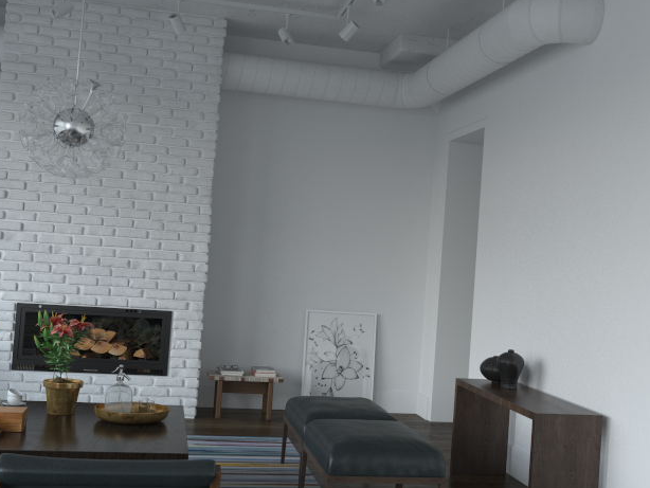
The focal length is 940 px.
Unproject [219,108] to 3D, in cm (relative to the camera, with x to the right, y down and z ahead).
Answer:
(-91, -117, 820)

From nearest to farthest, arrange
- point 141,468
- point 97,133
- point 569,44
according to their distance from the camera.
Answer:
point 141,468 → point 97,133 → point 569,44

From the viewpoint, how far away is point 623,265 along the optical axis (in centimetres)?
480

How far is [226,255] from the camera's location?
8.21m

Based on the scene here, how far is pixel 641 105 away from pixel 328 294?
4128 mm

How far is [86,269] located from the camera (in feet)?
24.4

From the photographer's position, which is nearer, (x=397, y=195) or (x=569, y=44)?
(x=569, y=44)

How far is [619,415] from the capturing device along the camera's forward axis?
4.73 m

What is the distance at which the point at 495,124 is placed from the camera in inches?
273

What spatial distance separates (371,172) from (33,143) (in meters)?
3.93

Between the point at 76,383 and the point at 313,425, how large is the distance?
129 centimetres

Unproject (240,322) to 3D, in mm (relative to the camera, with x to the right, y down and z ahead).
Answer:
(-724, 678, 8221)

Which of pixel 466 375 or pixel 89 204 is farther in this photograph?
pixel 466 375

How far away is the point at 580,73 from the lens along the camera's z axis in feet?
18.0

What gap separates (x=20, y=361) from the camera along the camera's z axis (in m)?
7.36

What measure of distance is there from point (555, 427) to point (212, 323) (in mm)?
4046

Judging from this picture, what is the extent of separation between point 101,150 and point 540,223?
2.73m

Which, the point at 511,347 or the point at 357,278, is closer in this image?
the point at 511,347

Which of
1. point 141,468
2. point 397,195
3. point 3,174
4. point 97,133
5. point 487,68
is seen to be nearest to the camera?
point 141,468

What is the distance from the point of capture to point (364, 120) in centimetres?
842

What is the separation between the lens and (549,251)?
5.77 metres

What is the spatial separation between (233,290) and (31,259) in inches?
67.1

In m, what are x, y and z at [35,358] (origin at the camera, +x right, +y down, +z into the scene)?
(-2.21, 0.87, 7.38)
